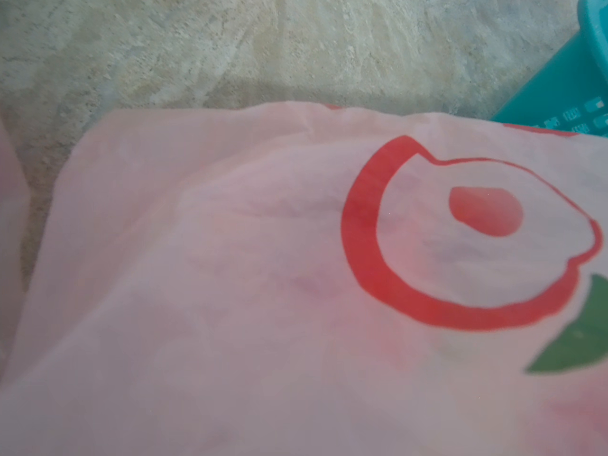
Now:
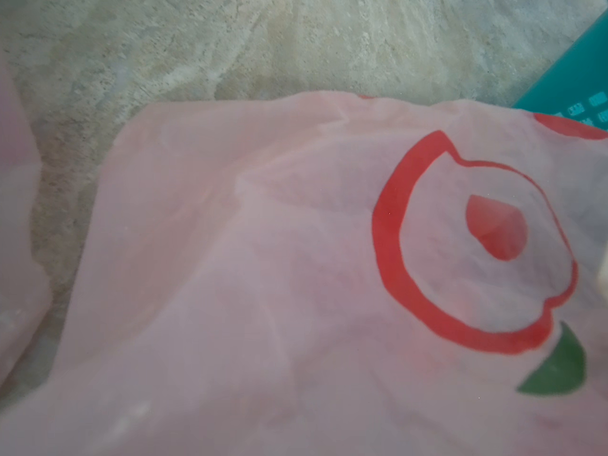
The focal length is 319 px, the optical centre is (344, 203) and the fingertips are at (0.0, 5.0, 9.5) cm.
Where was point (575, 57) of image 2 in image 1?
[550, 74]
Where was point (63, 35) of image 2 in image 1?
[47, 58]
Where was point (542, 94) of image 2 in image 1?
[520, 106]
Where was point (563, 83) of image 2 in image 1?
[540, 97]
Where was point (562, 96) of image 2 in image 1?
[539, 110]
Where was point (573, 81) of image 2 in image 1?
[549, 96]
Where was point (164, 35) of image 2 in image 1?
[150, 55]
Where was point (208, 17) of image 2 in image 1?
[194, 35]
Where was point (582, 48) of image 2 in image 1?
[556, 65]
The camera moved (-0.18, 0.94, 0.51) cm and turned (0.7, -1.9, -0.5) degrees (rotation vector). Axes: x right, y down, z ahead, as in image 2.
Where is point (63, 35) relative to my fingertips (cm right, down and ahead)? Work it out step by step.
Match in image 1: (47, 58)
Lens distortion: small
Without the rotation = (47, 58) rotated by (-0.7, 1.9, 0.5) degrees = (69, 64)
Shift in y = 64 - 35 = 29 px
Pixels from centre = 64 - 203 = -139 px
Depth = (focal length * move down - pixels from centre * move ahead) / shift = (319 * 0.94 - (-139) * 0.51) / 29 = (299.86 - (-70.89)) / 29 = 370.75 / 29 = 12.8 cm
Right of the camera ≈ -11.3 cm
Down from the camera ≈ -6.4 cm
Offset = (right, down, depth) - fingertips = (-11.3, -6.4, 12.8) - (0.0, 5.0, 9.5) = (-11.3, -11.4, 3.3) cm
If I closed now, would that point be between the fingertips? no
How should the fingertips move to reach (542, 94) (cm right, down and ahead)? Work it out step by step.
Match in image 1: (520, 106)
Lens distortion: small
Without the rotation = (520, 106) rotated by (-0.7, 1.9, 0.5) degrees = (534, 110)
Shift in y = 110 - 94 = 16 px
Pixels from centre = 110 - 203 = -93 px
Depth = (focal length * move down - pixels from centre * move ahead) / shift = (319 * 0.94 - (-93) * 0.51) / 16 = (299.86 - (-47.43)) / 16 = 347.29 / 16 = 21.7 cm
Right of the camera ≈ 13.5 cm
Down from the camera ≈ -7.0 cm
Offset = (right, down, depth) - fingertips = (13.5, -7.0, 21.7) - (0.0, 5.0, 9.5) = (13.5, -12.0, 12.2) cm
If I closed now, would that point be between the fingertips? no
